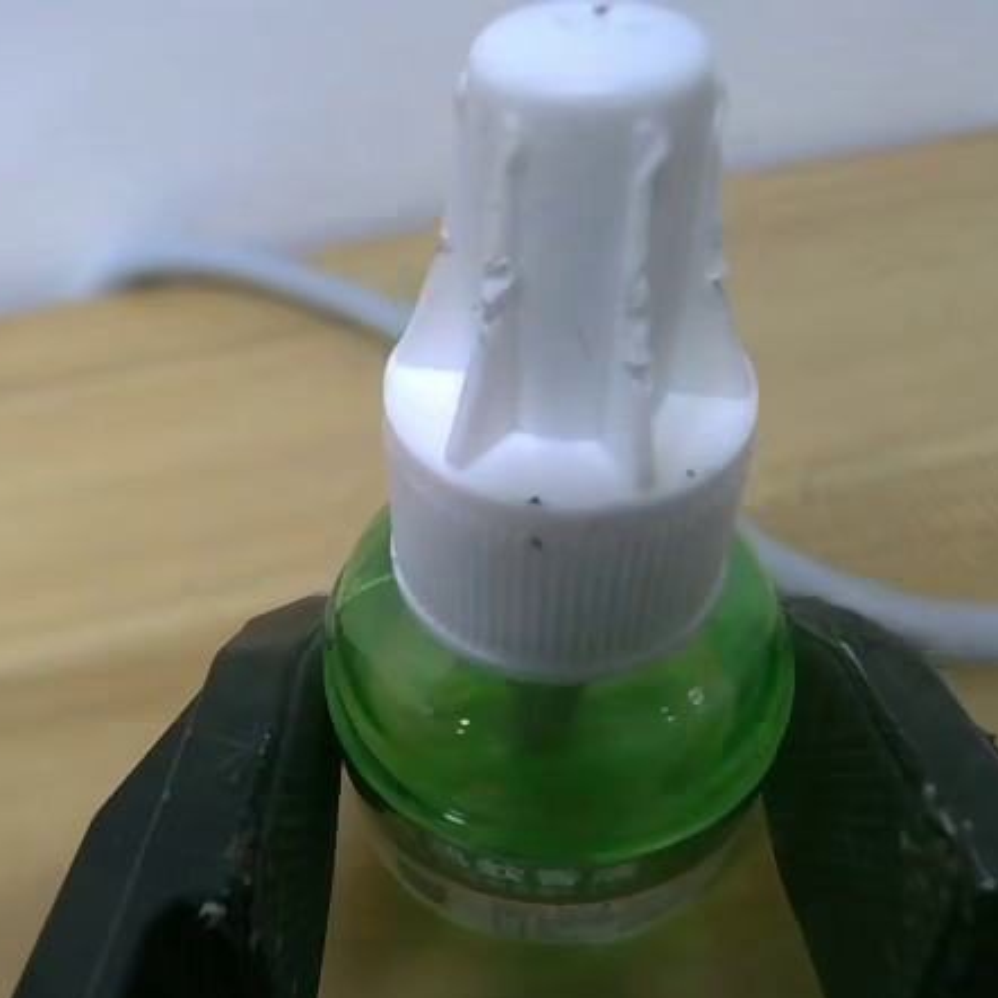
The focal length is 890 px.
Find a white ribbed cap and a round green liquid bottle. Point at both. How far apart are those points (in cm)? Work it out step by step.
White ribbed cap: pixel (572, 384), depth ≈ 5.7 cm
Round green liquid bottle: pixel (563, 813), depth ≈ 7.0 cm
Offset across the image ≈ 3.2 cm
Depth offset = 7.0 − 5.7 = 1.3 cm
Total distance = √(offset across the image² + depth offset²) = √(3.2² + 1.3²) = 3.5 cm
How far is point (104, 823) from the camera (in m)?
0.063
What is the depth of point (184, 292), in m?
0.173
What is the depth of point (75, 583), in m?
0.124
